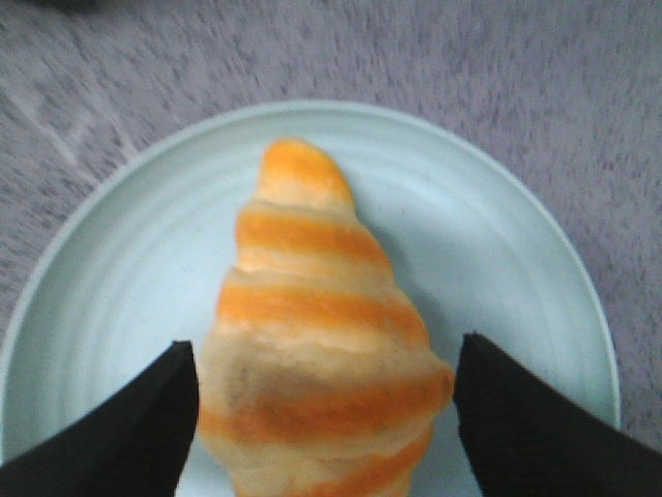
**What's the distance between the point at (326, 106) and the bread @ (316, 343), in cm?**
My estimate is 8.8 centimetres.

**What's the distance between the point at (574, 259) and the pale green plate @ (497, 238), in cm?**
My estimate is 2.8 centimetres.

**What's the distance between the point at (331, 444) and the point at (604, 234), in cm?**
My estimate is 15.4 centimetres.

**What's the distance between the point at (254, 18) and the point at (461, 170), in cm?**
My estimate is 11.2 centimetres.

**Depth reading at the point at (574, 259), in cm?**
About 18.6 centimetres.

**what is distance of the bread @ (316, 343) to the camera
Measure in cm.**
About 14.4 centimetres from the camera.

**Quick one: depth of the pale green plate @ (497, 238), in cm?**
I'd estimate 19.6 centimetres.

